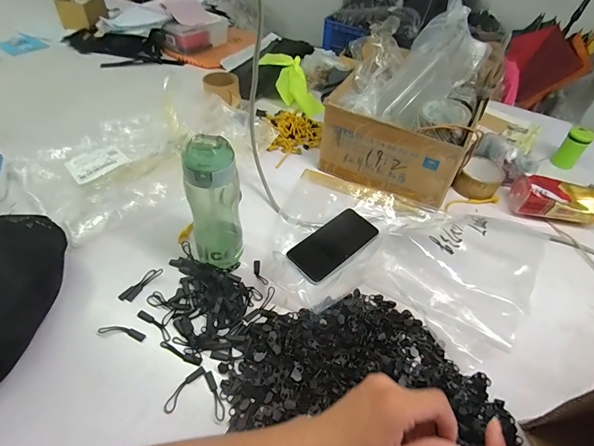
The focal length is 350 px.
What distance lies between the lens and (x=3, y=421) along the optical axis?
0.391 metres

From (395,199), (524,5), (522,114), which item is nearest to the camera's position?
(395,199)

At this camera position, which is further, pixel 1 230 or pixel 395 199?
pixel 395 199

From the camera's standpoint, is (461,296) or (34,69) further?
(34,69)

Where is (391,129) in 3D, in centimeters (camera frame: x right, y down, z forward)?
(16.2, -16.0, 60.5)

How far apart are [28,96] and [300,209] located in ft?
2.974

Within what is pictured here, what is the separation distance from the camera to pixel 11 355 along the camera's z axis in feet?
1.380

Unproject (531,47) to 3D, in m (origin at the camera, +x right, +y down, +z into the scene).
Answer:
(1.109, -0.828, 1.659)

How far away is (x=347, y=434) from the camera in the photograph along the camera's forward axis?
269 millimetres

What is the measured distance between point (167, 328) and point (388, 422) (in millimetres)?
330

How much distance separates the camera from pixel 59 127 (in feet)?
3.172

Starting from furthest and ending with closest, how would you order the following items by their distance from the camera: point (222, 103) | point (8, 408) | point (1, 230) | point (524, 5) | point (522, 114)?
point (524, 5) → point (522, 114) → point (222, 103) → point (1, 230) → point (8, 408)

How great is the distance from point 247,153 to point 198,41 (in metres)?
0.567

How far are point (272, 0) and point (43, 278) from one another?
2.387 metres

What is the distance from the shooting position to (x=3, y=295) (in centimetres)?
43.3

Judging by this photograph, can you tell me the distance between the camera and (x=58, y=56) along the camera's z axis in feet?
3.505

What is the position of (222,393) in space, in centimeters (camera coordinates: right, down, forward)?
(-8.9, 20.4, 42.6)

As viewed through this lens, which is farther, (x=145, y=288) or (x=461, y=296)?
(x=145, y=288)

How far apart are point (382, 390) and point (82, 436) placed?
0.330 metres

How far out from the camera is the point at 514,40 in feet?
5.578

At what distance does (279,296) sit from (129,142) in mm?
470

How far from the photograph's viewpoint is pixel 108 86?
1023mm

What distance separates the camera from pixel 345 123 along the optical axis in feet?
2.118
